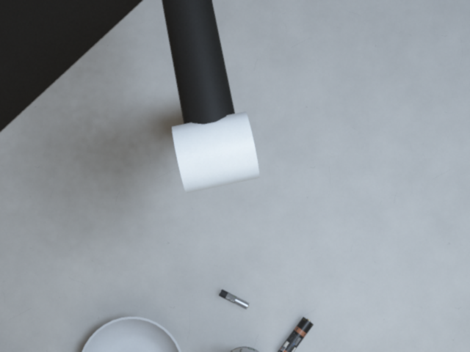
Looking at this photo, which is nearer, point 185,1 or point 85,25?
point 185,1

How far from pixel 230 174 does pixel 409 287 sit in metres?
0.549

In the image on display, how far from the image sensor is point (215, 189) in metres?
0.975

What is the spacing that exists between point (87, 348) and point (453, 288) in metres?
0.523

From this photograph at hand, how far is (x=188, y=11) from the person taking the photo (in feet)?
1.708

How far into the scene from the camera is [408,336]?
0.941 m

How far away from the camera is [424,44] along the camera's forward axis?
1008mm

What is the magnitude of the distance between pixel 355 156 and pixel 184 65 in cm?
52.1

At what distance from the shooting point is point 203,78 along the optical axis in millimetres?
504

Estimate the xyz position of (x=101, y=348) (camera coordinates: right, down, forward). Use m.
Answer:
(-0.186, 0.241, 0.925)

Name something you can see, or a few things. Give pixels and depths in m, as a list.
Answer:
- battery (297, 336): 0.924 m

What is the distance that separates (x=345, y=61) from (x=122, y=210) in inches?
15.85

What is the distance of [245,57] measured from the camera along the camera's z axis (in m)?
1.006

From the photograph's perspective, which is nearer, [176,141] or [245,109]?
[176,141]

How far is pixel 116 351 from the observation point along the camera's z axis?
93.6 centimetres

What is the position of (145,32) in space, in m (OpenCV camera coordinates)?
(-0.138, -0.220, 1.014)

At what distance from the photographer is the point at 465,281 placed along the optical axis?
95.2cm
